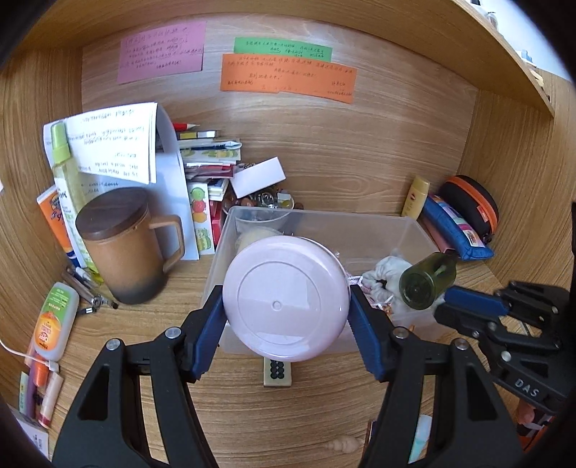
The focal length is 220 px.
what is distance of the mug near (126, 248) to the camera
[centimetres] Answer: about 17.1 centimetres
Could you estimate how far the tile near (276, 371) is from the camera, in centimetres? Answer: about 16.7 centimetres
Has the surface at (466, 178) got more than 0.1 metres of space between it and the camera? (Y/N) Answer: Y
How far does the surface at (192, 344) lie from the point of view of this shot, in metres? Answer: about 0.068 metres
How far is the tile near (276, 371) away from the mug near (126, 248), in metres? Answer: about 0.180 metres
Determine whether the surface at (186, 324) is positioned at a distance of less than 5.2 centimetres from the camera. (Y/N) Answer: N
